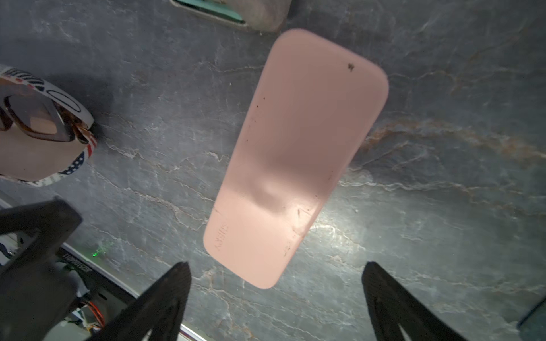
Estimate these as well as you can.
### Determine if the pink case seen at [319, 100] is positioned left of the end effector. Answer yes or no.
No

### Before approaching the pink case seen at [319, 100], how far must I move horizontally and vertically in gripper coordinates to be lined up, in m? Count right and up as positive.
[0.023, 0.072]

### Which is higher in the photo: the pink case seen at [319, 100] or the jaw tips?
The pink case seen at [319, 100]

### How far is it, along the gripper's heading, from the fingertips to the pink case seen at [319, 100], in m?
0.041

